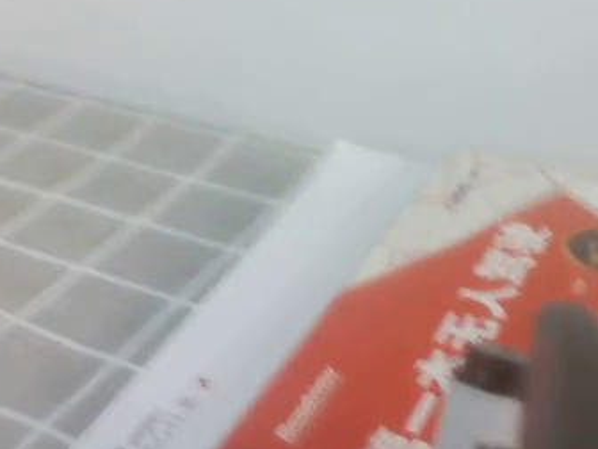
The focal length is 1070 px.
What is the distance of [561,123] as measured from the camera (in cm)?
44.3

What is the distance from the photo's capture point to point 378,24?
460 millimetres

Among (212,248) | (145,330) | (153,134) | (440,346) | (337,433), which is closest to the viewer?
(337,433)

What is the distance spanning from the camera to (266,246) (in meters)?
0.381

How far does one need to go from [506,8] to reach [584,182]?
0.295ft

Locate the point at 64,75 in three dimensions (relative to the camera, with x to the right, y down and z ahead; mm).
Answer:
(-126, -80, 577)

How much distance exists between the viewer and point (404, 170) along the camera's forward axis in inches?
16.46

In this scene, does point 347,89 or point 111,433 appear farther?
point 347,89

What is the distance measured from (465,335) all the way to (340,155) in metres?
0.146

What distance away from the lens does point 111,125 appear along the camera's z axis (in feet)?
1.806

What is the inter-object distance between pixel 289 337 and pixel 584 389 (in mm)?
252

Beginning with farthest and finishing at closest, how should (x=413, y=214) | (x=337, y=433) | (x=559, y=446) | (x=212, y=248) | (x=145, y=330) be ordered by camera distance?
(x=212, y=248) → (x=145, y=330) → (x=413, y=214) → (x=337, y=433) → (x=559, y=446)

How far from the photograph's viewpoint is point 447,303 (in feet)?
1.045

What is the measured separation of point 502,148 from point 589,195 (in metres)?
0.098

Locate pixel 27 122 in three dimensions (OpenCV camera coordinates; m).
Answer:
(-0.141, -0.054, 0.560)

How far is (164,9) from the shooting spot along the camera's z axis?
0.517 m

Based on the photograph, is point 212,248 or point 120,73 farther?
point 120,73

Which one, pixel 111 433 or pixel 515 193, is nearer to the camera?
pixel 111 433

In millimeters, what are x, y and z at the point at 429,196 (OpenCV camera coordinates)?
(46, -10, 376)

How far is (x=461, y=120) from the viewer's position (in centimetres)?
46.6

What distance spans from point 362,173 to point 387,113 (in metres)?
0.072

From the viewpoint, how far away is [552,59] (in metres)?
0.429

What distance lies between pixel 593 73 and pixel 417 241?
12.5 centimetres
